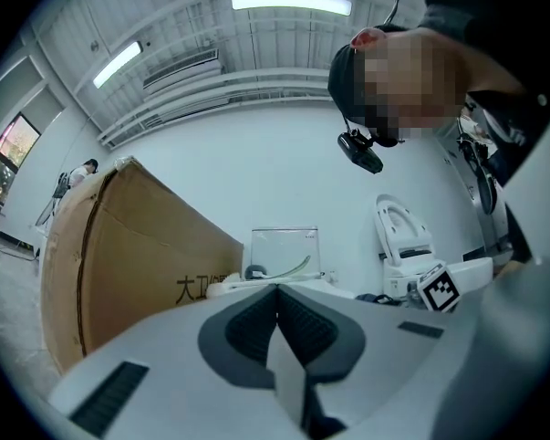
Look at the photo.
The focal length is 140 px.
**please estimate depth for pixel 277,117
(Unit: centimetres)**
approx. 146 centimeters

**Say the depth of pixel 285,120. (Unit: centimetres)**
approx. 142 centimeters

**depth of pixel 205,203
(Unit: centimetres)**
approx. 106 centimeters

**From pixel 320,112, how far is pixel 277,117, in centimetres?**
approx. 58 centimeters

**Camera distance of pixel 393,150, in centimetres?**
approx. 121 centimeters

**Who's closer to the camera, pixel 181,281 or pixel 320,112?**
pixel 181,281

